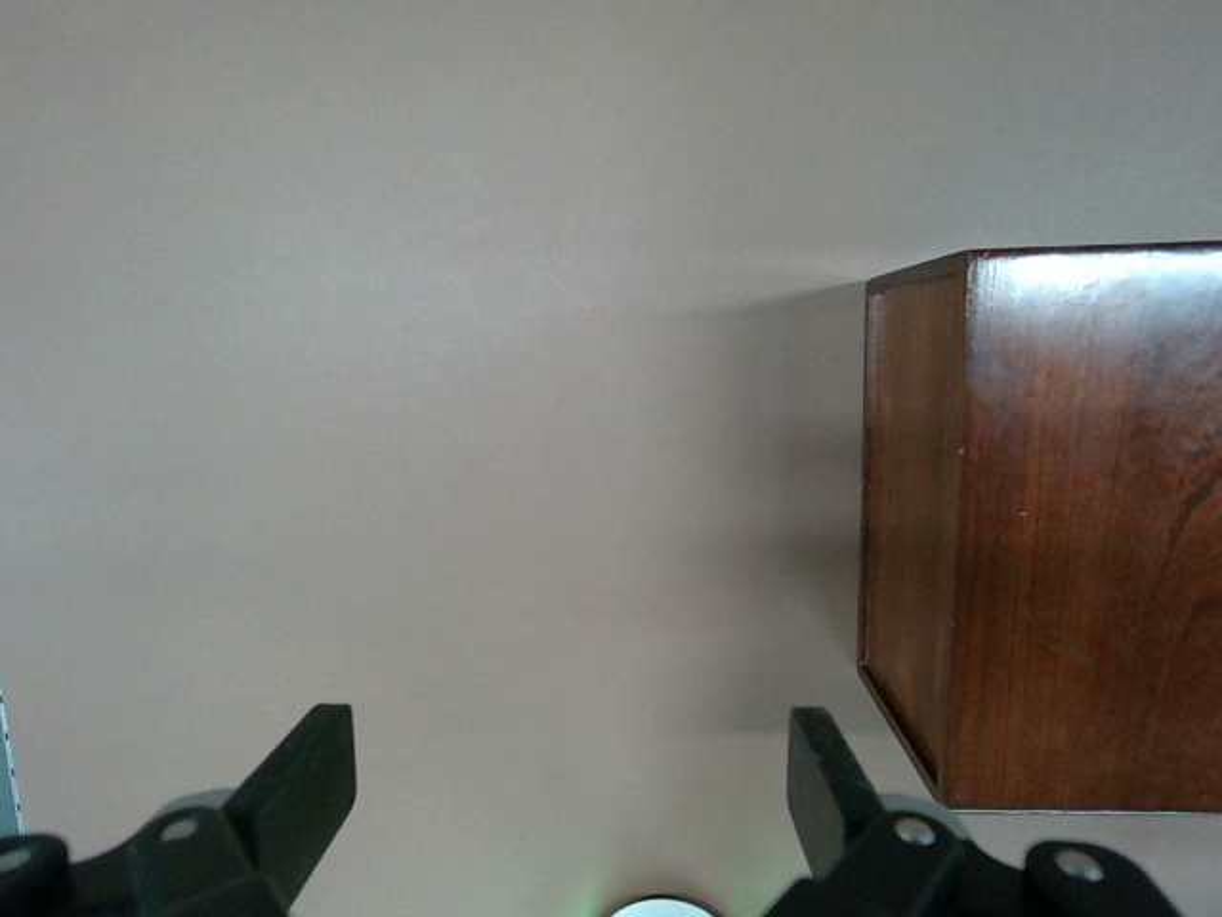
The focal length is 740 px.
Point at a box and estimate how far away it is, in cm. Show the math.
Pixel: (1041, 644)
Edges: (1040, 251), (1040, 809)
Size in the image = 809 − 251 = 558 px
Actual size ≈ 33.8 cm
Depth = focal length × actual size ÷ size in the image = 740 × 33.8 ÷ 558 = 44.8 cm
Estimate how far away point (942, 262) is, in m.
0.445
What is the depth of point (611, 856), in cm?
71.4
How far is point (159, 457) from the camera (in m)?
0.676
